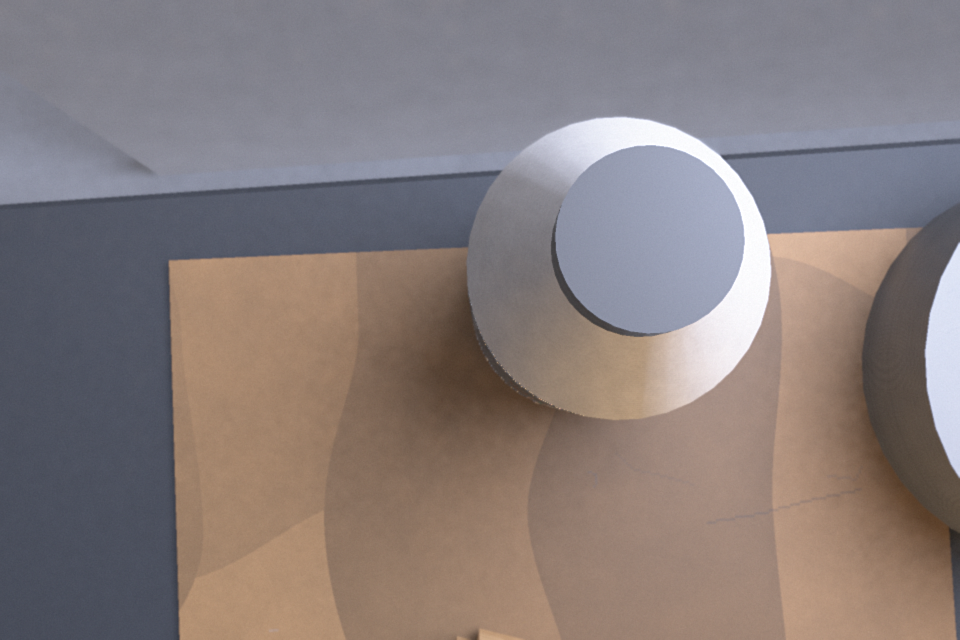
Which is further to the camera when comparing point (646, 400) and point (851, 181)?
point (851, 181)

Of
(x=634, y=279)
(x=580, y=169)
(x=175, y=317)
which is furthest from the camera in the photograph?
(x=175, y=317)

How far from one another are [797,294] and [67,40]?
0.602 m

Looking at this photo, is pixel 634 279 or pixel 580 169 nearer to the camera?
pixel 634 279

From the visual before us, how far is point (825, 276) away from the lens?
1.094 ft

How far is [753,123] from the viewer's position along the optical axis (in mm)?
1194

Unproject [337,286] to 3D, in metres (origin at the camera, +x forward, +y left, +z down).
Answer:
(0.334, 0.040, -0.009)

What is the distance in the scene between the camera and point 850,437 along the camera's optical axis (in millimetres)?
331

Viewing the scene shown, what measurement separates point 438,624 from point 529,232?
6.01 inches

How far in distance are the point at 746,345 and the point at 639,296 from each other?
5.0cm

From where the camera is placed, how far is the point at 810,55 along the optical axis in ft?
3.115

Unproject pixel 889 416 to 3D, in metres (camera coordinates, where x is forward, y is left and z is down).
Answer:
(0.314, -0.108, 0.025)

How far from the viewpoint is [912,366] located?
0.293 meters

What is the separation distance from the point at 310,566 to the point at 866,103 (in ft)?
3.117

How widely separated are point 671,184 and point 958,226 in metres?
0.140

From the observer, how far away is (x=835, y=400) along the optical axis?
13.05 inches

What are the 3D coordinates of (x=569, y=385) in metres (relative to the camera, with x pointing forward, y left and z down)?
(0.224, -0.017, 0.012)

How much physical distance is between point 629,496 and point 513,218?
133mm

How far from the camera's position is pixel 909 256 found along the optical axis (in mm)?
321

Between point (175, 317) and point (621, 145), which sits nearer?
point (621, 145)

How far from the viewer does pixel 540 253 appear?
0.689 feet

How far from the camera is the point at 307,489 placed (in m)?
0.330

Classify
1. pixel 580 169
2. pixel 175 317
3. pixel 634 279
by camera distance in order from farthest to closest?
pixel 175 317 → pixel 580 169 → pixel 634 279
